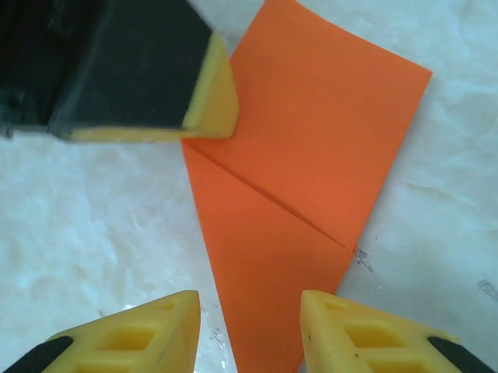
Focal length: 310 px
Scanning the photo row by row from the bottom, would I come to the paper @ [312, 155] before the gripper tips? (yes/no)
No.
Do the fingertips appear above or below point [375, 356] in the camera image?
Above.
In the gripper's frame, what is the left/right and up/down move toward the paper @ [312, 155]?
1.2 inches to the right; 0.9 inches up.
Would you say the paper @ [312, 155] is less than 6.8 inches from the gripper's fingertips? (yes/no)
Yes.
